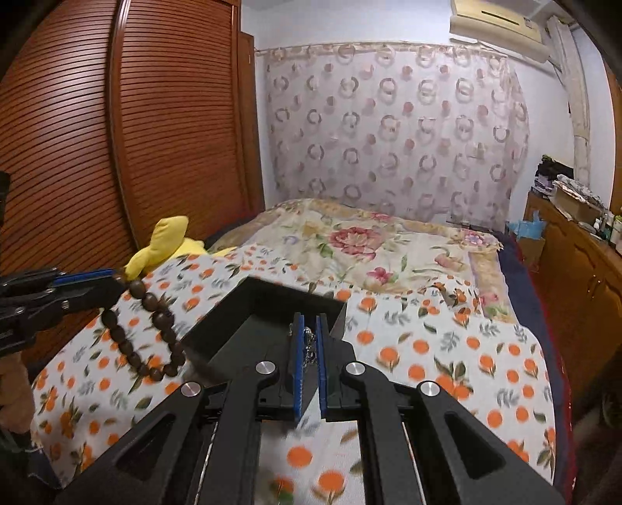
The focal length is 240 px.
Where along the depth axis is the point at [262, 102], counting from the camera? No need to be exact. 1852mm
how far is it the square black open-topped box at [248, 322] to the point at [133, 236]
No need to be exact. 756mm
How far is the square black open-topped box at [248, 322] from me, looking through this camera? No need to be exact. 298mm
